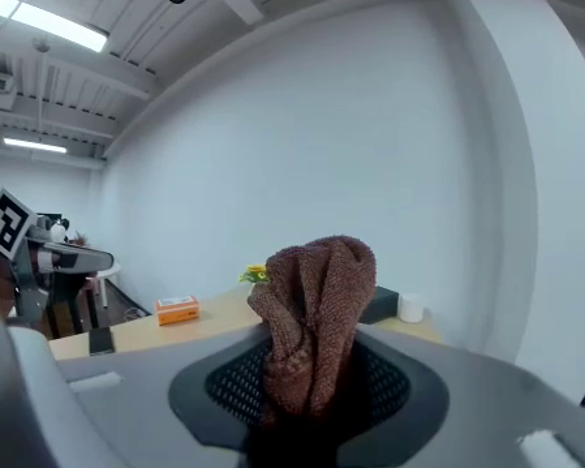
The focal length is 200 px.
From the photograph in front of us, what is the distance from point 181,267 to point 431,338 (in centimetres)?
186.0

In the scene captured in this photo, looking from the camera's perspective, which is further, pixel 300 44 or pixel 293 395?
pixel 300 44

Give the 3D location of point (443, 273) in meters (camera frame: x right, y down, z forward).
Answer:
(0.653, 0.178, 0.702)

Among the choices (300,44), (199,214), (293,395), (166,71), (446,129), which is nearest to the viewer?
(293,395)

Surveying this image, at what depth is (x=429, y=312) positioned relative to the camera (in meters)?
0.709

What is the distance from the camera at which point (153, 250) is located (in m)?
1.986

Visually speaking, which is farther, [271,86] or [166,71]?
[166,71]

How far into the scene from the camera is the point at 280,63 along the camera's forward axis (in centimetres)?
109.5

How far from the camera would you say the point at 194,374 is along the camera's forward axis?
0.057 meters

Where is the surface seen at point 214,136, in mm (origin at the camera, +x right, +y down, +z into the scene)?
(-631, -763, 1413)

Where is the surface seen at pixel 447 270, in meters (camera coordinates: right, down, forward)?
(0.668, 0.167, 0.693)

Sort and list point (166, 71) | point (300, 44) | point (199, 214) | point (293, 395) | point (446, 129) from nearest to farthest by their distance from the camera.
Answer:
point (293, 395) < point (446, 129) < point (300, 44) < point (199, 214) < point (166, 71)

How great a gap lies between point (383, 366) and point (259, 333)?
58 mm

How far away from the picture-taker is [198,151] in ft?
4.955

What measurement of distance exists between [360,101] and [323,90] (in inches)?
9.41

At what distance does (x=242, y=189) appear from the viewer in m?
1.261

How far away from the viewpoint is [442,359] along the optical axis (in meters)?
0.055

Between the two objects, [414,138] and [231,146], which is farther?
[231,146]

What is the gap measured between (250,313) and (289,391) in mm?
789

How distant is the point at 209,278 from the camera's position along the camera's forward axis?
1.456 m

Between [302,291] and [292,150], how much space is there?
3.601 feet

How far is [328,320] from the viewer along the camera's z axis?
84 mm

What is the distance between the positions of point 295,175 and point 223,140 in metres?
0.721
